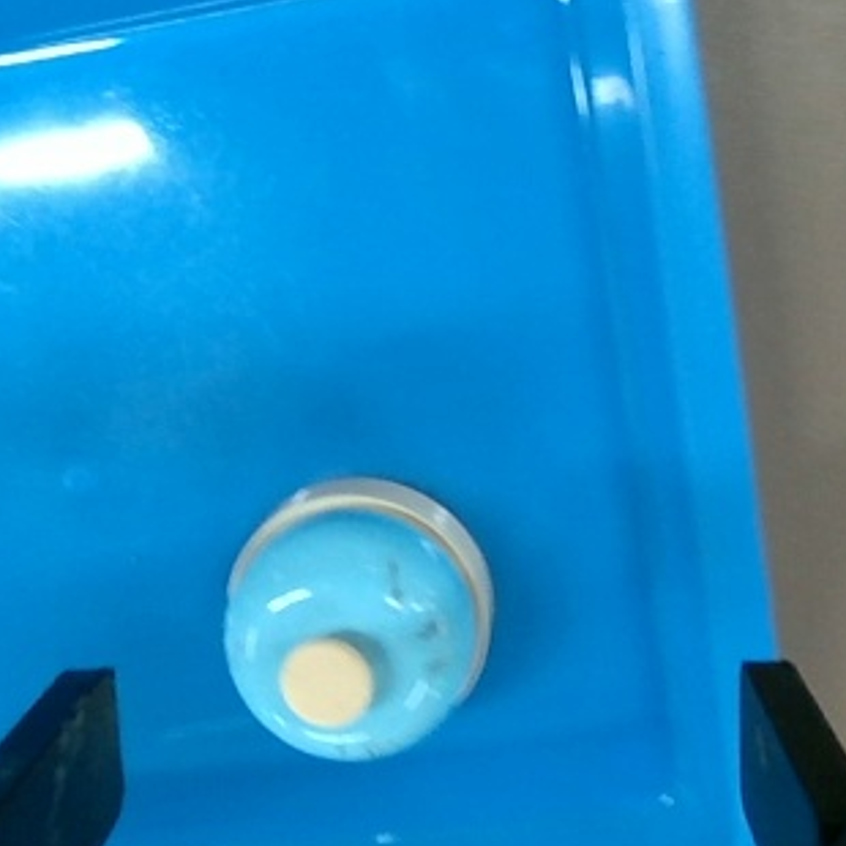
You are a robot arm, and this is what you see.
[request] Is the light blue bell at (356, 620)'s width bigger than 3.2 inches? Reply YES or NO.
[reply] NO
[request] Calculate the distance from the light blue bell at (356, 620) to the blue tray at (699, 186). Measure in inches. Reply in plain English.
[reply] It's about 4.6 inches.
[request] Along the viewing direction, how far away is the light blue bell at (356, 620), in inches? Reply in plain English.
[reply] Close to 9.0 inches.
